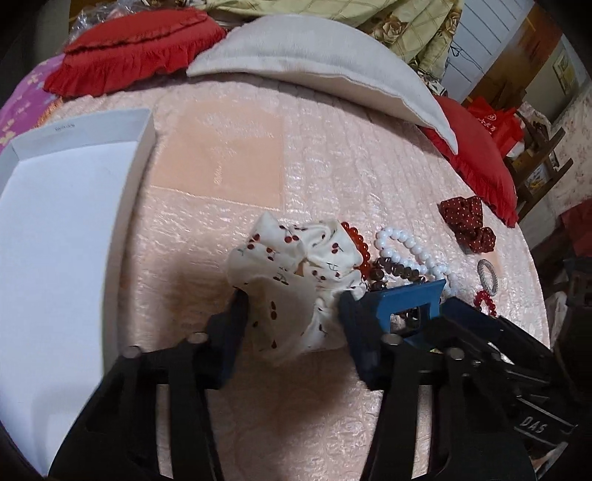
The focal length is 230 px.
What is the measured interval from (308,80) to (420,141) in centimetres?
22.8

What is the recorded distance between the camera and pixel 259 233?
0.385 feet

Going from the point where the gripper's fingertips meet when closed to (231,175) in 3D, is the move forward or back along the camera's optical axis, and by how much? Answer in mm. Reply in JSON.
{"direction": "forward", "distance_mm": 38}

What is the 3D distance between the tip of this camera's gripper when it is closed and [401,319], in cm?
9.4

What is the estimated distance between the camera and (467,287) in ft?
0.68

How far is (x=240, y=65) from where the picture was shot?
0.706 feet

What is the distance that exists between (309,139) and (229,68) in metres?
0.14

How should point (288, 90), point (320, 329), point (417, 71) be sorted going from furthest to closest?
point (417, 71)
point (288, 90)
point (320, 329)

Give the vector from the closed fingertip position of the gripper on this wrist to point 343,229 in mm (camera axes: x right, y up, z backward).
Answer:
(31, 42, -6)

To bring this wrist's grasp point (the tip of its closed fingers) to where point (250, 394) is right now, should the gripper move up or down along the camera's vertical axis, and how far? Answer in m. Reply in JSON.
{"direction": "down", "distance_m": 0.050}

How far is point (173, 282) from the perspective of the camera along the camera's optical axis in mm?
120

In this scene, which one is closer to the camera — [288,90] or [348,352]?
[348,352]

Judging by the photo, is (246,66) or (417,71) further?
(417,71)

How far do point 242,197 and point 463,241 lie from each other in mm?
263

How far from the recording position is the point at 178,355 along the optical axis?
0.212 ft

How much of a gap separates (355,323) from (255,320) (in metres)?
0.05

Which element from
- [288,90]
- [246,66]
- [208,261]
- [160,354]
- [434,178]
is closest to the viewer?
[160,354]

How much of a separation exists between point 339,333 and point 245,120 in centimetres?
21.1

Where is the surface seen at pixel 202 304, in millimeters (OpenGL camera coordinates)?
(-52, -36, -121)

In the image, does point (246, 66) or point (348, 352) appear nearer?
point (348, 352)

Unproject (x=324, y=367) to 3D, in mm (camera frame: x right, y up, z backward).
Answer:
(20, -77, -125)

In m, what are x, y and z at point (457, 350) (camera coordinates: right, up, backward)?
(0.062, -0.041, -0.061)

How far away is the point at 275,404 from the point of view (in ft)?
0.35

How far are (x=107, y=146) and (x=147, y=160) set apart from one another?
0.06 meters

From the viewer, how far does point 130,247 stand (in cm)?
11.8

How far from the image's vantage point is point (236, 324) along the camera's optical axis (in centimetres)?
8.8

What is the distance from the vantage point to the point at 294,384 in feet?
0.38
